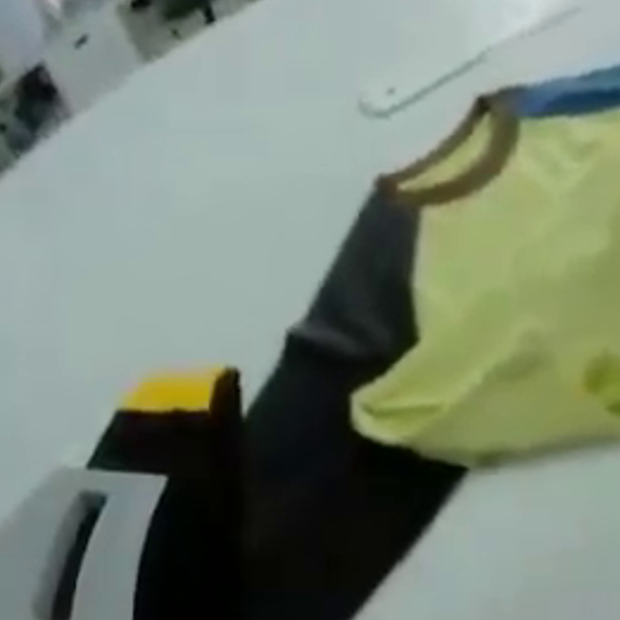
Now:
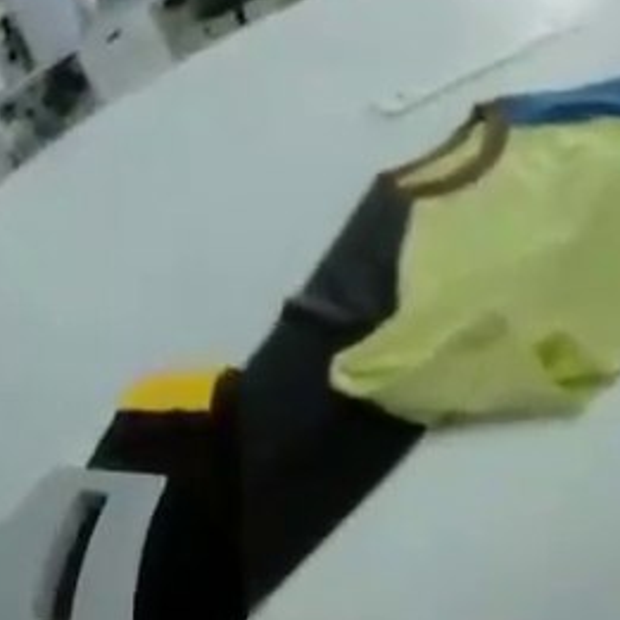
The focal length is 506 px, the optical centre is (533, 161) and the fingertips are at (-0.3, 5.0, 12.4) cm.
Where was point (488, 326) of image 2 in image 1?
[525, 353]
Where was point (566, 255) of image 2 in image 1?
[597, 263]
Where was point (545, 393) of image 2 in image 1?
[593, 421]
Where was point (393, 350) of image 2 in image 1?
[420, 385]
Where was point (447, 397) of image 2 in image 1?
[488, 435]
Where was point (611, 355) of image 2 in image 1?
out of view
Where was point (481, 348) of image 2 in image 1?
[519, 378]
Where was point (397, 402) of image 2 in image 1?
[433, 445]
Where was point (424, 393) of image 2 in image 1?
[461, 432]
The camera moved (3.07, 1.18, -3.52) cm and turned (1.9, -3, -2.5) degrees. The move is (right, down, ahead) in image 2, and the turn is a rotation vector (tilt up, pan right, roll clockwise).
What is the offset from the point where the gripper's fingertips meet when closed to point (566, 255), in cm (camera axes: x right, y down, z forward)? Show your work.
Same point in image 1: (597, 263)
Lens distortion: small
Corrected for the turn = (597, 263) rotated by (-1.9, 3, 2.5) degrees = (620, 285)
Shift in x = 620 − 566 = 54 px
Pixels from centre = 620 − 533 = 87 px
Depth = (focal length × move right − pixels from centre × move ahead) / shift = (506 × 3.07 − 87 × (-3.52)) / 54 = (1553.42 − (-306.24)) / 54 = 1859.66 / 54 = 34.4 cm
Right of the camera = (x − centre x) × depth / focal length = (566 − 533) × 34.4 / 506 = 2.2 cm
Down from the camera = (y − centre y) × depth / focal length = (255 − 161) × 34.4 / 506 = 6.4 cm
From the fingertips = (right, down, depth) − fingertips = (2.2, 6.4, 34.4) − (-0.3, 5.0, 12.4) = (2.5, 1.4, 22.0) cm
Would the fingertips close on that exact spot? no
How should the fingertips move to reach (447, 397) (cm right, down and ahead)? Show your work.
Same point in image 1: (488, 435)
Lens distortion: too large to triangulate
Estimated depth ≈ 25.0 cm
Right of the camera ≈ -4.6 cm
Down from the camera ≈ 12.8 cm
From the fingertips = (right, down, depth) − fingertips = (-4.6, 12.8, 25.0) − (-0.3, 5.0, 12.4) = (-4.3, 7.8, 12.6) cm
Would the fingertips close on that exact spot? no
